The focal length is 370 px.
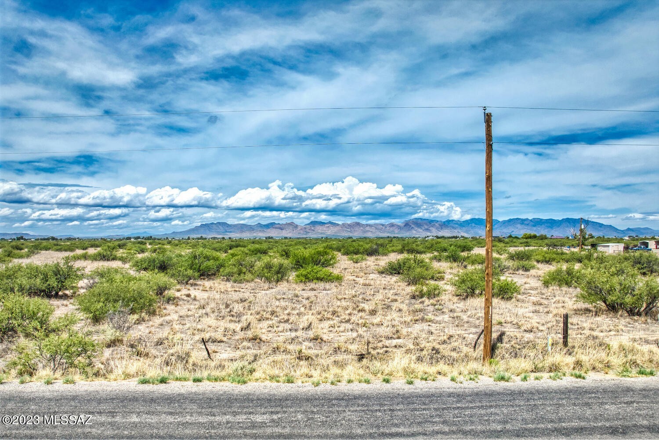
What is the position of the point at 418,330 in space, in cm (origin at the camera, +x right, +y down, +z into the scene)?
(348, 430, 1439)

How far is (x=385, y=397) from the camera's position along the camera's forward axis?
7.62 metres

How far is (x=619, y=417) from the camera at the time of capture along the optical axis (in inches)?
264

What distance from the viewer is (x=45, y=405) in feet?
23.3

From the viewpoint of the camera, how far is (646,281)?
16.6m

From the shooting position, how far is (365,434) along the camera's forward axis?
6.18 m

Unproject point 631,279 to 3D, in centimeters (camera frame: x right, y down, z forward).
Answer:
(1382, 272, 1684)

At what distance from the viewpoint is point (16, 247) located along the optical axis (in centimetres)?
6462

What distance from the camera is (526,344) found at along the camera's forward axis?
1223cm

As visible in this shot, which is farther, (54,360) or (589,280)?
(589,280)

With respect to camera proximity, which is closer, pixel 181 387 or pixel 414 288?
pixel 181 387

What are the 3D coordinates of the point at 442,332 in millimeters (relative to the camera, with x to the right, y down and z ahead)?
(4295, 4262, 13977)

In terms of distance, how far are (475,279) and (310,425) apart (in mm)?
17455

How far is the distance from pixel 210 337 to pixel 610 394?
11564mm

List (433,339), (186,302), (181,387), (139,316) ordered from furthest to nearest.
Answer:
1. (186,302)
2. (139,316)
3. (433,339)
4. (181,387)

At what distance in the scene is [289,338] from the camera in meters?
13.4

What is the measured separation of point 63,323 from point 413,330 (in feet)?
37.8

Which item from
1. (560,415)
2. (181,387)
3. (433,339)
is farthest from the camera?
(433,339)

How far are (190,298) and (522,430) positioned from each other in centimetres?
1821

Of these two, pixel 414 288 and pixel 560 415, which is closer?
pixel 560 415

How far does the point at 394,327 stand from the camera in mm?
14758

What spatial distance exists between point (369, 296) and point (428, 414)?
14528mm

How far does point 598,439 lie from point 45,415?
31.6 ft
